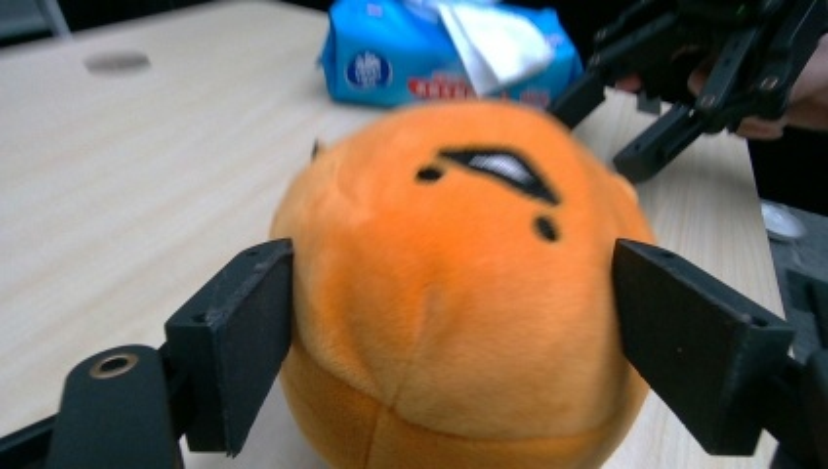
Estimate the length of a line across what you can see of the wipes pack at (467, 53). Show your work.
Actual size ≈ 19.1 cm
Edge pixels: (323, 53), (577, 53)
Size in pixels = 577 - 323 = 254 px
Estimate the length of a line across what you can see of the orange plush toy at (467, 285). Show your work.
Actual size ≈ 6.5 cm
Edge pixels: (295, 285), (610, 285)
Size in pixels = 610 - 295 = 315 px
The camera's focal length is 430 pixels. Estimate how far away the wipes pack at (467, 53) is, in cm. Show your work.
Depth = focal length × actual size / size in pixels = 430 × 19.1 / 254 = 32.3 cm
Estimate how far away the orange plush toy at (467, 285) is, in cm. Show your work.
Depth = focal length × actual size / size in pixels = 430 × 6.5 / 315 = 8.9 cm
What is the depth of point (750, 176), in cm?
32.1
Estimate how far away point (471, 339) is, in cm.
7.4
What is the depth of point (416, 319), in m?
0.083
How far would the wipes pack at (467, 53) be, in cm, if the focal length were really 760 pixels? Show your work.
Depth = focal length × actual size / size in pixels = 760 × 19.1 / 254 = 57.1 cm
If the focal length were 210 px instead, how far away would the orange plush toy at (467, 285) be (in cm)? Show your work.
Depth = focal length × actual size / size in pixels = 210 × 6.5 / 315 = 4.3 cm
